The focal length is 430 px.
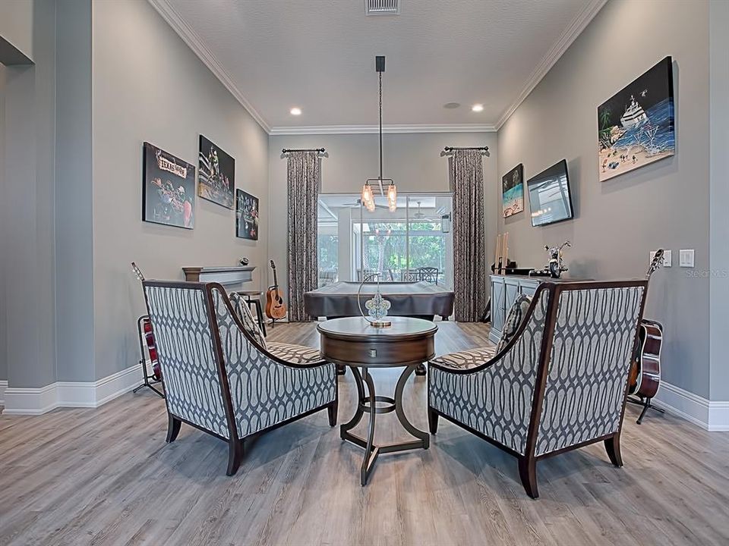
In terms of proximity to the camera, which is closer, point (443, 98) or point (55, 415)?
point (55, 415)

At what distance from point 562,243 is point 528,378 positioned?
3247mm

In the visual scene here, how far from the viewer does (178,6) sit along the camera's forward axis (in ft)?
12.6

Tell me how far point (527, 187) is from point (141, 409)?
16.7 feet

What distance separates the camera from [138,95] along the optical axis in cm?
354

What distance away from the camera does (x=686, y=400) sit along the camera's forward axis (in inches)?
108

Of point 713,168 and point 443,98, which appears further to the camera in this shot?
point 443,98

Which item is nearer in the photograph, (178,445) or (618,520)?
(618,520)

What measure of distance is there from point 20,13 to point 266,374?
2.83 metres

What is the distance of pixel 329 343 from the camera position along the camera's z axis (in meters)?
2.24

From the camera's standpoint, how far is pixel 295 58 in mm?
4754

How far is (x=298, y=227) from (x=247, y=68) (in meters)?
2.84

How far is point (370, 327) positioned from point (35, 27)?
3024 millimetres

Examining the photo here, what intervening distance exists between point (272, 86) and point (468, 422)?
493 centimetres

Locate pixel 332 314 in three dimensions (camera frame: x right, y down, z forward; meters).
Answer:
(-0.29, 0.38, 3.89)

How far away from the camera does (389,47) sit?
14.7ft

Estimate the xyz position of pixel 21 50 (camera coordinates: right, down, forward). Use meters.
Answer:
(-2.21, -1.44, 2.75)

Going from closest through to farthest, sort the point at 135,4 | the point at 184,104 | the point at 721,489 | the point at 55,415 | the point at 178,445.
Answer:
the point at 721,489 → the point at 178,445 → the point at 55,415 → the point at 135,4 → the point at 184,104

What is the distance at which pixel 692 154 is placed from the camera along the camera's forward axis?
265cm

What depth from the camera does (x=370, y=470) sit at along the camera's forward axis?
210cm

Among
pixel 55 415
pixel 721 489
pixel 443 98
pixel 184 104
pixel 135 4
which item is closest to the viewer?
pixel 721 489

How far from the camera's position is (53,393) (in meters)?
3.01

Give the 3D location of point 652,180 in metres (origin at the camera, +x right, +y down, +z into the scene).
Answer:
(2.04, -0.65, 3.01)
